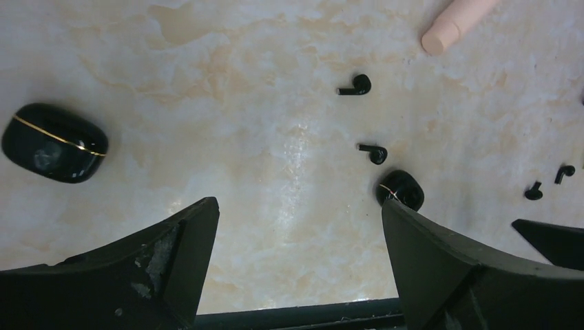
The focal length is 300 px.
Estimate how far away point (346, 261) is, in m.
0.319
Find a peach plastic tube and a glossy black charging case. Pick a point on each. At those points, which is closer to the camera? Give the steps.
Peach plastic tube: pixel (441, 34), depth ≈ 27.2 cm
Glossy black charging case: pixel (54, 144), depth ≈ 18.4 cm
Comparison: 18.4 < 27.2
Closer: glossy black charging case
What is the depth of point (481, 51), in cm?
32.4
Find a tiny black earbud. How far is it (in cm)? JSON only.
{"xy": [378, 151], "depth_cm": 29.0}
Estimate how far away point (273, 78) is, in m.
0.249
